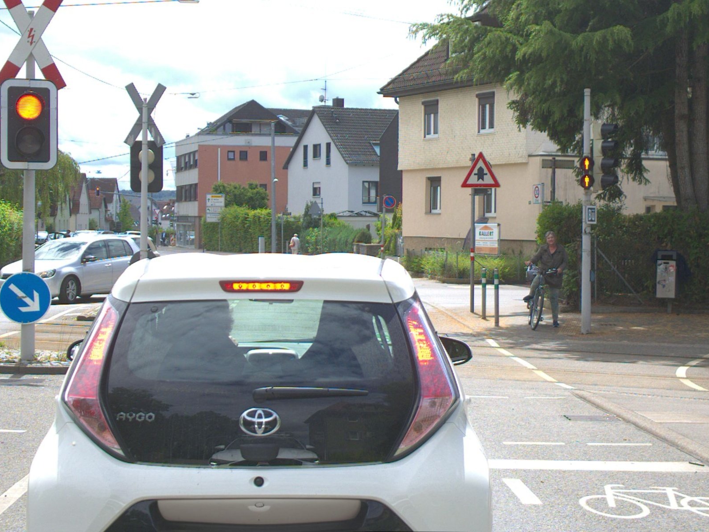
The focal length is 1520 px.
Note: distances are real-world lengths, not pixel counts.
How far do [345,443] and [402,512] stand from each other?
29cm

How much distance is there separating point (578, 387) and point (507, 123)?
3532 centimetres

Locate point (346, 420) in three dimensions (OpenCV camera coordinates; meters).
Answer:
(-0.03, 0.51, 5.03)

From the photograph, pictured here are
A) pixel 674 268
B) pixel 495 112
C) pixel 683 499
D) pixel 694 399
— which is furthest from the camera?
pixel 495 112

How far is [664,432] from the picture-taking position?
41.9 ft

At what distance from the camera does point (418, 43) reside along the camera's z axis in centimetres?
2757

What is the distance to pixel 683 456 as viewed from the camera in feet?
37.7

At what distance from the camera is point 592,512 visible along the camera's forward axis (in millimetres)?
8788

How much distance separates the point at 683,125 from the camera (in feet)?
104

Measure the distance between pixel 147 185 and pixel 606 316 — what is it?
9.30 meters

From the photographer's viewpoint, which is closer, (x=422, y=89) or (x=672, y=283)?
(x=672, y=283)

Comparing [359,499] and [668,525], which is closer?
[359,499]

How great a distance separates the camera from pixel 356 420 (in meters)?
5.01

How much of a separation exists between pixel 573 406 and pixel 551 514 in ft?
22.4

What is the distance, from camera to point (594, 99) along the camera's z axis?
2643cm

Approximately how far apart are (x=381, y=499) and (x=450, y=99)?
5154 centimetres

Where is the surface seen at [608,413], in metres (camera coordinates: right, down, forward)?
(2.48, 1.43, 14.88)

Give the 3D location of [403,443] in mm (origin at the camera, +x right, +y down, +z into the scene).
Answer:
(162, 589, 5079)

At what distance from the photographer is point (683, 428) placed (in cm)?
1316

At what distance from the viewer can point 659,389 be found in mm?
17939

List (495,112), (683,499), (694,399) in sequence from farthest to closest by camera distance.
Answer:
(495,112)
(694,399)
(683,499)

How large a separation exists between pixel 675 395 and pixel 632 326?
953cm
